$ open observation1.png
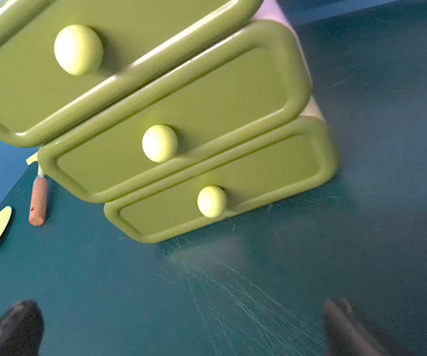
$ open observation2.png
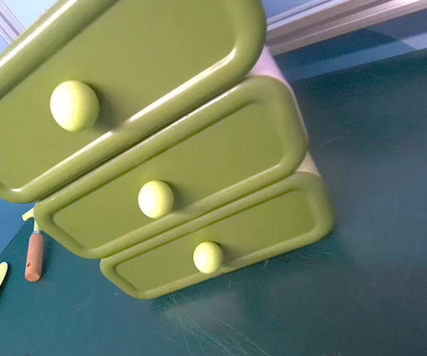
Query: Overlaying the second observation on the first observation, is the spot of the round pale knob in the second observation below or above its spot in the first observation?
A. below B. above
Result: A
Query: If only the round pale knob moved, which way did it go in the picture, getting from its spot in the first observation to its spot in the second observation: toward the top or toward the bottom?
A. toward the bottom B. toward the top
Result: A
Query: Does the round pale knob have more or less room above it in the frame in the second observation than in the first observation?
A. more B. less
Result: A
